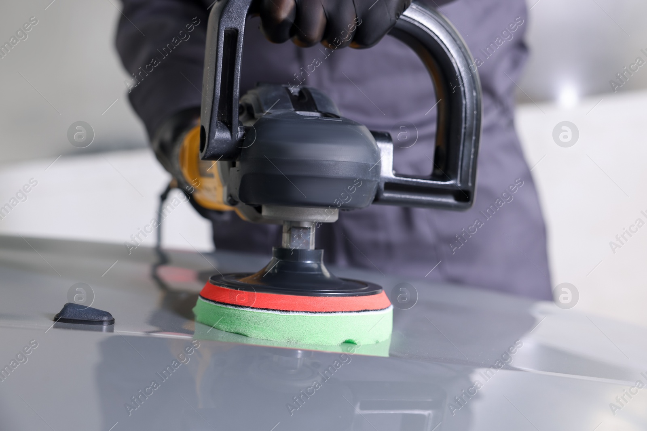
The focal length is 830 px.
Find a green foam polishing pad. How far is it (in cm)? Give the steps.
Position in the image: (296, 316)
Endpoints: (193, 309), (391, 322)
Span in the image = sqrt((391 - 193)**2 + (322 - 309)**2) = 198 px
True span ~ 14.5 cm
Distance from the camera = focal length * true span / span in the image = 830 * 14.5 / 198 = 60.8 cm
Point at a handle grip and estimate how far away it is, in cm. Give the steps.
Position in the image: (449, 117)
Endpoints: (435, 206), (441, 16)
Span in the image = sqrt((441 - 435)**2 + (206 - 16)**2) = 190 px
True span ~ 16.1 cm
Distance from the camera = focal length * true span / span in the image = 830 * 16.1 / 190 = 70.3 cm
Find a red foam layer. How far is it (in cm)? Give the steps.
Position in the image: (294, 301)
Endpoints: (200, 295), (389, 305)
Span in the image = sqrt((389 - 200)**2 + (305 - 295)**2) = 189 px
True span ~ 13.8 cm
Distance from the camera = focal length * true span / span in the image = 830 * 13.8 / 189 = 60.6 cm
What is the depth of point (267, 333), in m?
0.599
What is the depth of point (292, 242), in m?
0.664
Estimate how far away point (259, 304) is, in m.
0.602
